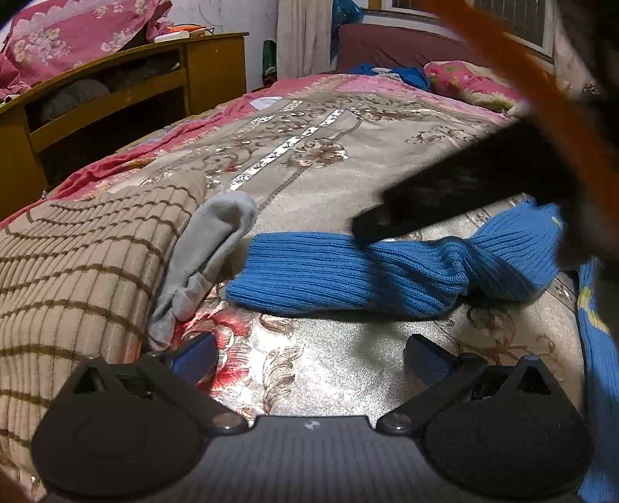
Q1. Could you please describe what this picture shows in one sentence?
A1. A gripper's open jaws are at the bottom of the view, facing a bed with a patterned cover on which lie a blue ribbed knit fabric, a grey cloth and a striped fabric, with a wooden piece of furniture in the background.

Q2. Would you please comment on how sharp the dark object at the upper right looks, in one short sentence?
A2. It looks blurred and out of focus.

Q3. What's the camera's distance to the point located at (329,387)? A rough figure will do.
A3. 6in

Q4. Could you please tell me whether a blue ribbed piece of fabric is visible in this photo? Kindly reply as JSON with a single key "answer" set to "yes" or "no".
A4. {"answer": "yes"}

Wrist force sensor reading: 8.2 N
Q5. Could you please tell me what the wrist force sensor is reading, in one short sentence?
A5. The wrist force sensor reads 8.2 N.

Q6. Can you estimate how far the point located at (329,387) is from the point at (416,446)? A rough figure will do.
A6. 4in

Q7. Can you tell how far the point at (476,85) is from the camera? A rough figure will do.
A7. 45in

